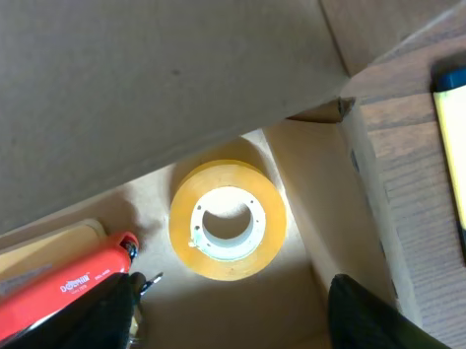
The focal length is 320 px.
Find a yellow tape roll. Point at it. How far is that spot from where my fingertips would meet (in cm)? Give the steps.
Where the fingertips would meet: at (224, 290), depth: about 9.5 cm
Yellow tape roll: at (222, 259), depth: about 15.1 cm
Ahead = object depth - fingertip depth = 15.1 - 9.5 = 5.6 cm
Right of the fingertips: about -0.2 cm
Down from the fingertips: about 0.5 cm
Distance = sqrt(ahead^2 + right^2 + down^2) = sqrt(5.6^2 + (-0.2)^2 + 0.5^2) = 5.6 cm
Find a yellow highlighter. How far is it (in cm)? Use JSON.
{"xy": [465, 95], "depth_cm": 14.8}
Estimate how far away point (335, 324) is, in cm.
8.9
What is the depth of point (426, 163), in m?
0.17
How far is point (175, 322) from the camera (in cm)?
17.3
